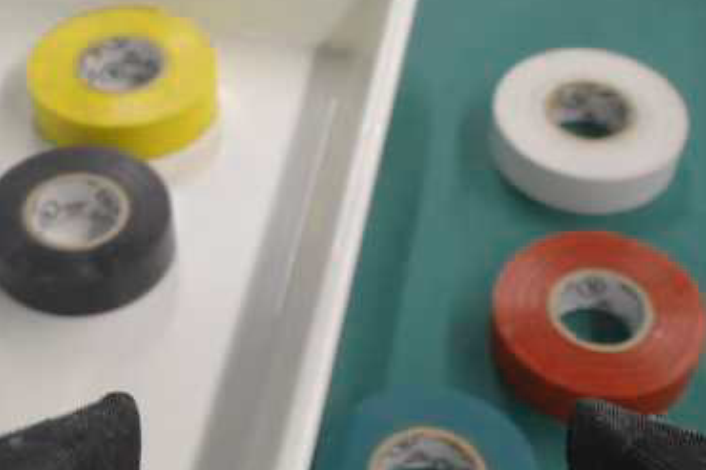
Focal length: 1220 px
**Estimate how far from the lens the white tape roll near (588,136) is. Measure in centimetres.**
48.6cm

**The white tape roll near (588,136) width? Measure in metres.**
0.075m

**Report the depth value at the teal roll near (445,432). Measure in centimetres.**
37.9cm

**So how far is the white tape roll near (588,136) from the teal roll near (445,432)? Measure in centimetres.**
16.9cm

